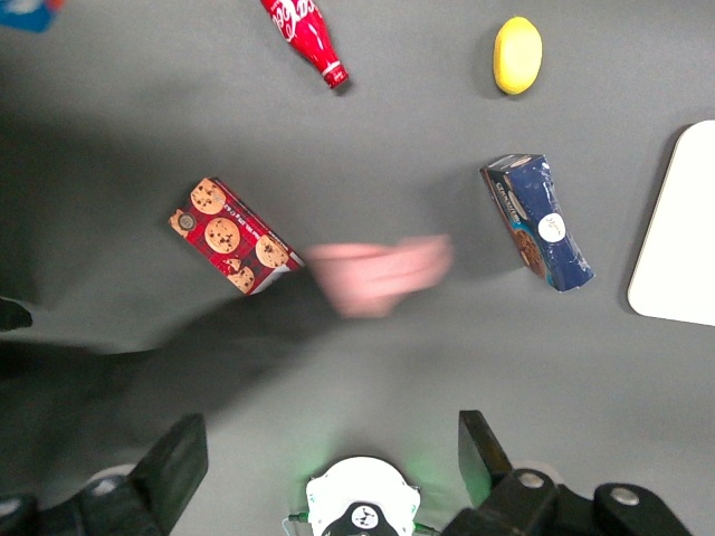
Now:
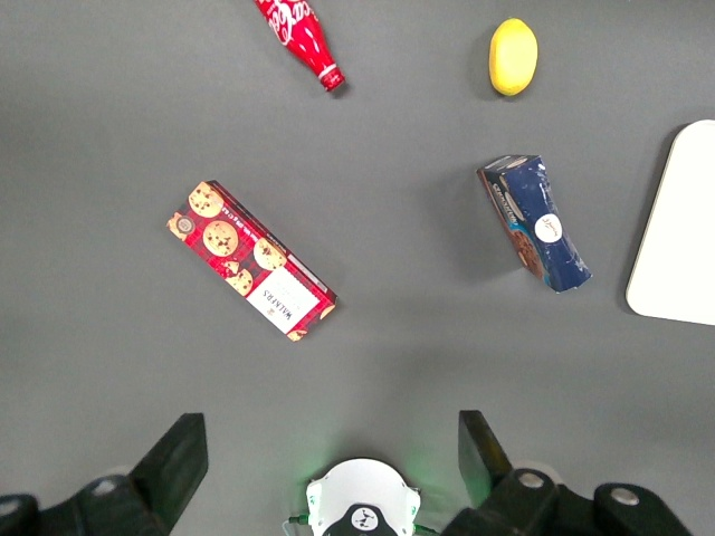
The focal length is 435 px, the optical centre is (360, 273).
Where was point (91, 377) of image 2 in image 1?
out of view
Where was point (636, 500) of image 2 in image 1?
on the gripper
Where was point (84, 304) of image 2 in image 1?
out of view
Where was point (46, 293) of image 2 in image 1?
out of view
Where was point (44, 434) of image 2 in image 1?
out of view
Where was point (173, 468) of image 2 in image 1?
on the gripper
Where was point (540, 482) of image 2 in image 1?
on the gripper
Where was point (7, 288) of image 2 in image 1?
out of view
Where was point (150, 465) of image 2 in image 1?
on the gripper
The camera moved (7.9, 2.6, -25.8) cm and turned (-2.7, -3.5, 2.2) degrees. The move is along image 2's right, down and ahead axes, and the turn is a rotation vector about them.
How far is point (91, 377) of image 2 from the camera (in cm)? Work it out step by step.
Same point in image 1: out of view, so can't triangulate
Estimated depth ≈ 64.4 cm
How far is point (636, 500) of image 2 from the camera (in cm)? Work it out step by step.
Same point in image 1: it moves with the camera, so can't triangulate
Estimated depth ≈ 9.3 cm
